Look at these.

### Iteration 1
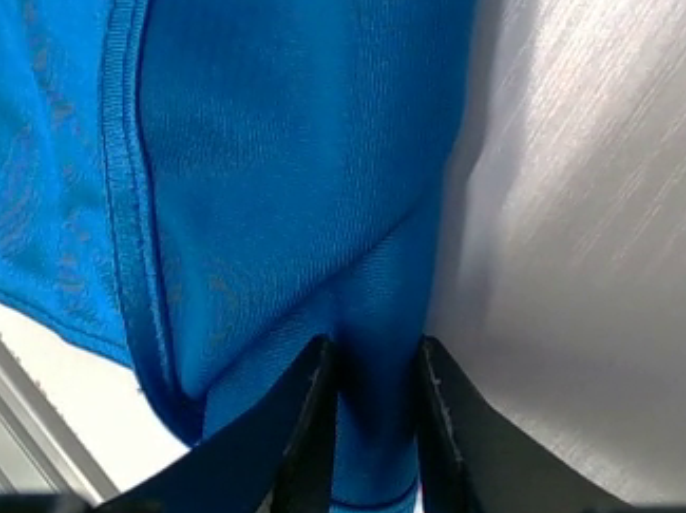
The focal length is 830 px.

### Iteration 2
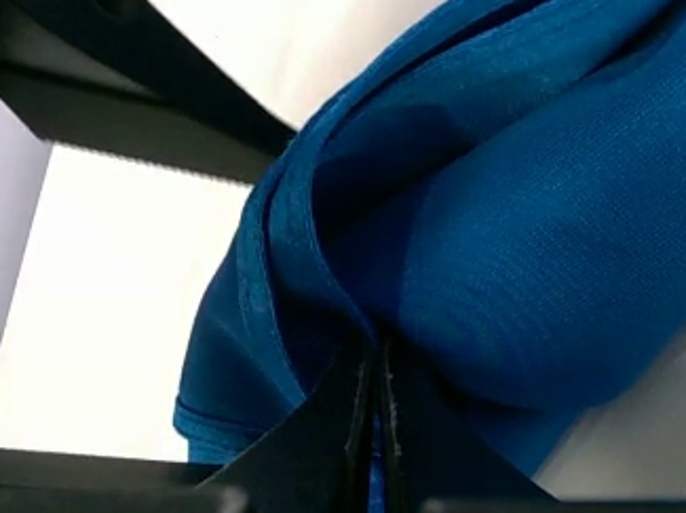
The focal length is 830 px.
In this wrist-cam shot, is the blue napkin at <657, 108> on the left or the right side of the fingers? Right
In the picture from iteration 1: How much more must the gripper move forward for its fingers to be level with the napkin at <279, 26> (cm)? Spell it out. Four centimetres
